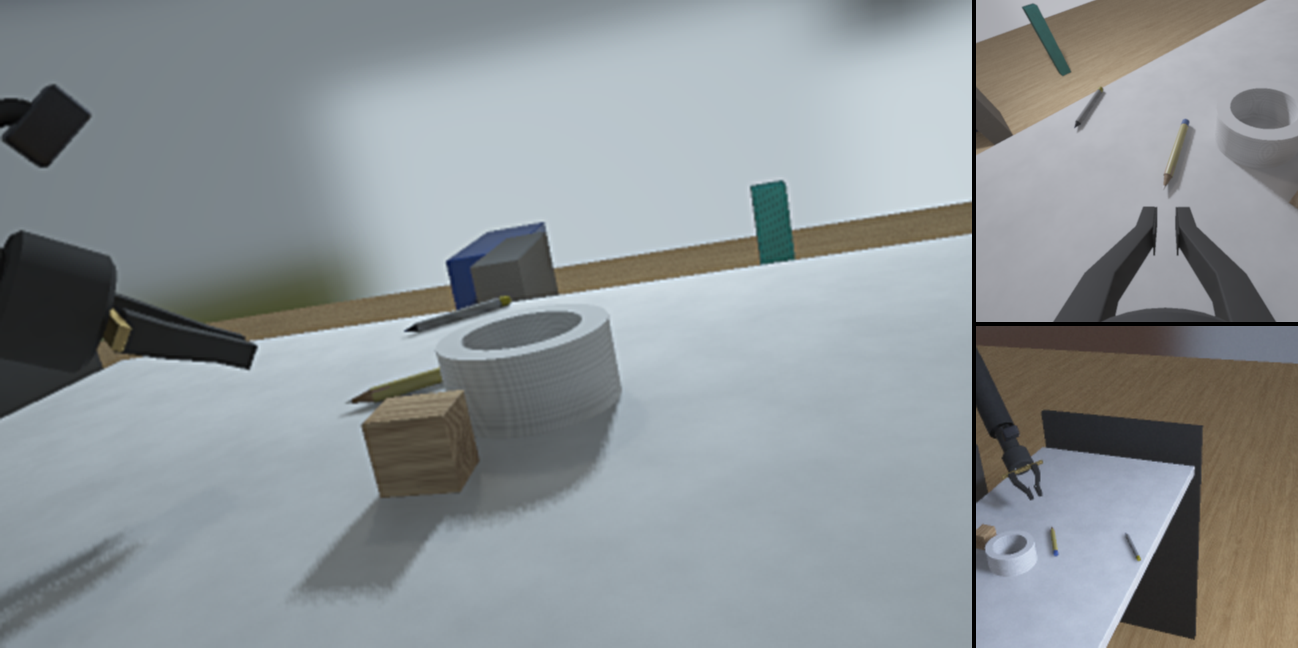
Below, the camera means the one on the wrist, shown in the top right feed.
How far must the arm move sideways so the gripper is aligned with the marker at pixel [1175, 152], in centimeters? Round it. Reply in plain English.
The arm's lateral step to align the jaws with the marker at pixel [1175, 152] is 1cm right.
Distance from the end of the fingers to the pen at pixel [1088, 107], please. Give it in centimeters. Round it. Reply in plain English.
The pen at pixel [1088, 107] lies roughly 28cm from the fingertips.
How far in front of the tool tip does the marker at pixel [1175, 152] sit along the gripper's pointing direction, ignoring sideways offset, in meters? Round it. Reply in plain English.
The axial distance from the jaws to the marker at pixel [1175, 152] is 0.12m.
